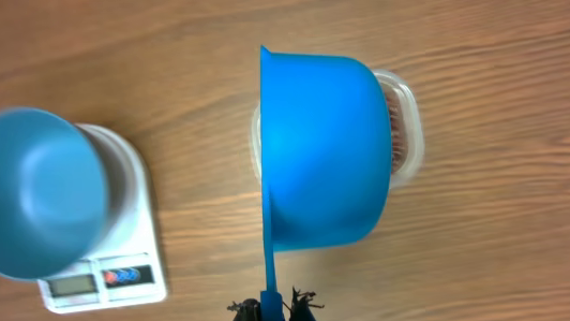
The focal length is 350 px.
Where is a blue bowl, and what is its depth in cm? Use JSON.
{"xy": [27, 188], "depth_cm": 39.4}
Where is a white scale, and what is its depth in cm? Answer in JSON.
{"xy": [115, 278], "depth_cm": 41.6}
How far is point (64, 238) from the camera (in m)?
0.39
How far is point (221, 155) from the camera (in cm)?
41.8
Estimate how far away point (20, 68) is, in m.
0.44
